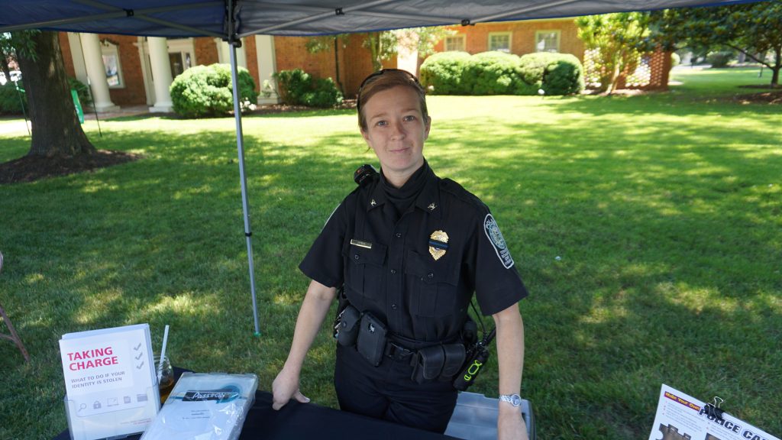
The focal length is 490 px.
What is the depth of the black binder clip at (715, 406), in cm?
133.3
